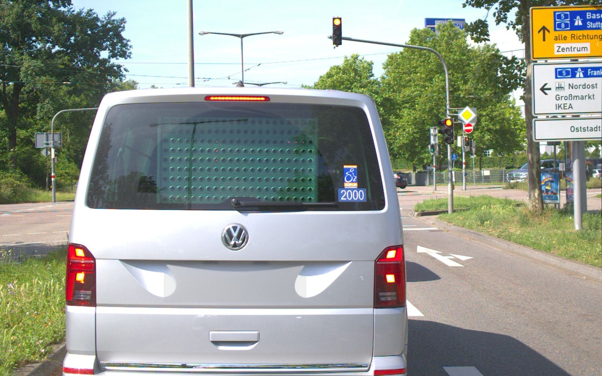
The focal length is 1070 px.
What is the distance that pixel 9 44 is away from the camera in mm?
76614

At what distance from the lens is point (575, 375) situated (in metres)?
8.12

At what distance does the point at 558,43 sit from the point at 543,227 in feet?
14.0

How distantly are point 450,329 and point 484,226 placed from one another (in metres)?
16.0

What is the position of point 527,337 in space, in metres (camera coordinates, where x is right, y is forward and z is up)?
(2.10, 9.89, -1.40)

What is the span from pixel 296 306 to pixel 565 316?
673cm

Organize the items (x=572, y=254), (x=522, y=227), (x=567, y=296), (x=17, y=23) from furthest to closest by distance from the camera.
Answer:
(x=17, y=23) > (x=522, y=227) > (x=572, y=254) > (x=567, y=296)

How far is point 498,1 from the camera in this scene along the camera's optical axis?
27.5 m

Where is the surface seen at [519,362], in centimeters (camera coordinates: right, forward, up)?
(176, 857, -142)

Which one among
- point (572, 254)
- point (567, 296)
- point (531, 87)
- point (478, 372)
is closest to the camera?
point (478, 372)

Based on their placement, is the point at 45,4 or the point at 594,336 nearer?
the point at 594,336

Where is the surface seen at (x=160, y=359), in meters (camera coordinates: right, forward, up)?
(-0.69, 5.37, -0.87)

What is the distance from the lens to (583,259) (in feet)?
55.7

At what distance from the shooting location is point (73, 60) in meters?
79.8

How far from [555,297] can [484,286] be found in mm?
1146

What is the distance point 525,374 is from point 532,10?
2015 centimetres

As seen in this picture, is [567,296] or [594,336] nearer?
[594,336]

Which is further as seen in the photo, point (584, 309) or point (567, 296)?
point (567, 296)

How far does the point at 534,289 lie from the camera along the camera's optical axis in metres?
13.9

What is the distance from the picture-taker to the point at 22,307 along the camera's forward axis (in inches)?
365

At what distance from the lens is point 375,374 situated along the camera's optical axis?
5425 millimetres

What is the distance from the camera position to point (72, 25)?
3026 inches

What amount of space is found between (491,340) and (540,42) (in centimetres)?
1823
